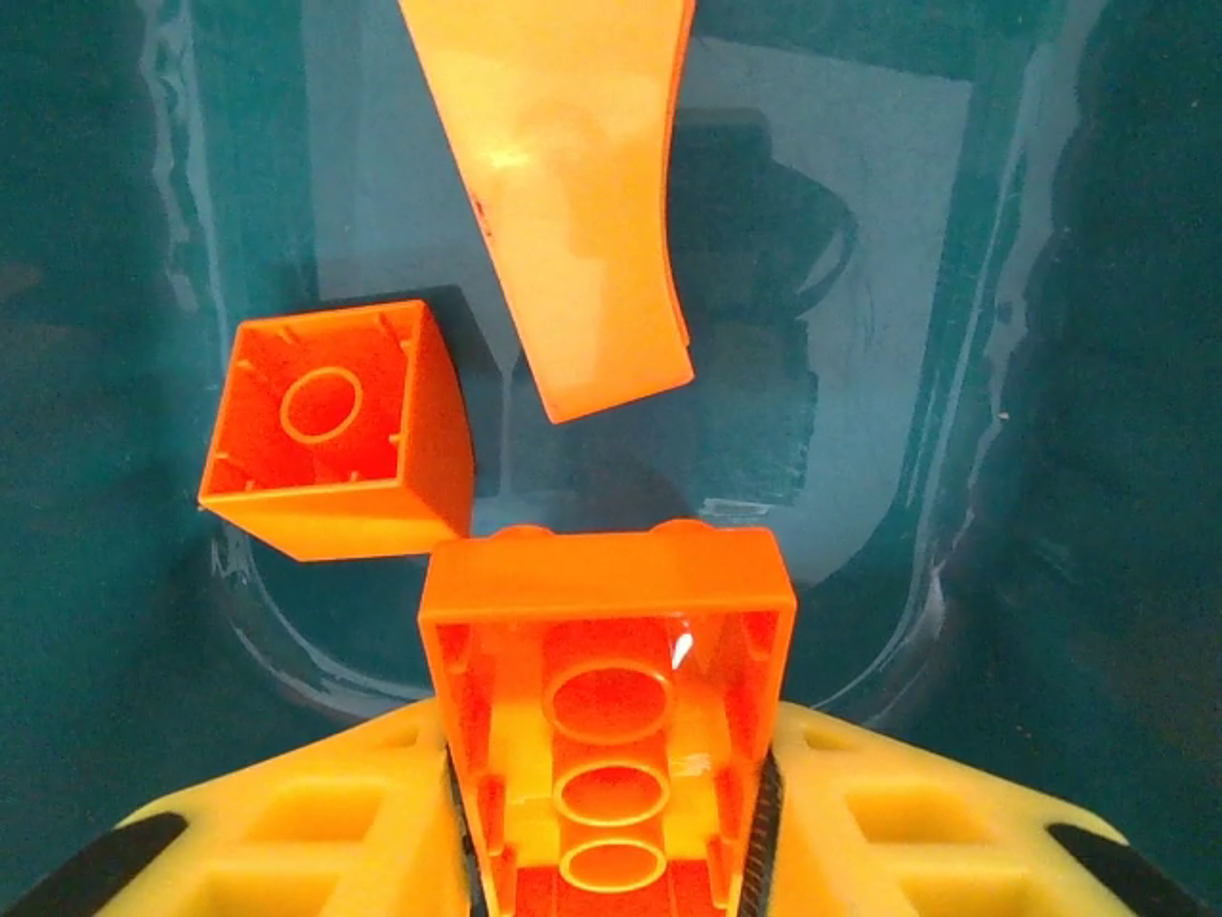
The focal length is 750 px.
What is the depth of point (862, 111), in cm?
11.0
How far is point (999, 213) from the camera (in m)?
0.113
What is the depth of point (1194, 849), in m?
0.082
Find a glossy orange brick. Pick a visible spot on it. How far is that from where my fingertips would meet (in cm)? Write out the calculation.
Where the fingertips would meet: pixel (611, 738), depth ≈ 9.4 cm
Glossy orange brick: pixel (340, 440), depth ≈ 11.0 cm
Forward = object depth − fingertip depth = 11.0 − 9.4 = 1.6 cm
Right of the fingertips ≈ -3.9 cm
Down from the fingertips ≈ -3.8 cm
Distance = √(forward² + right² + down²) = √(1.6² + (-3.9)² + (-3.8)²) = 5.7 cm
